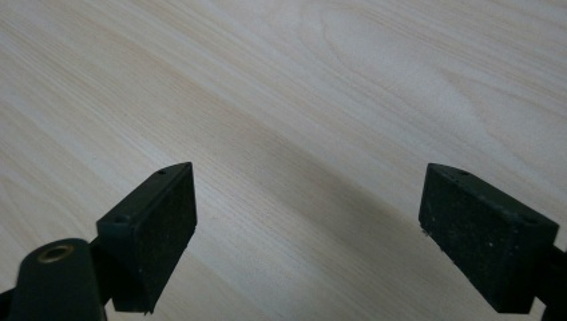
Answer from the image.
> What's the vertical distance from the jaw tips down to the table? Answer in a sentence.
The fingertips are 40 mm off the table.
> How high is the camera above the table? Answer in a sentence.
The lens's height over the table is 152 mm.
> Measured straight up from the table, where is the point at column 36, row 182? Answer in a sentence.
The point at column 36, row 182 is 0 mm above the table.
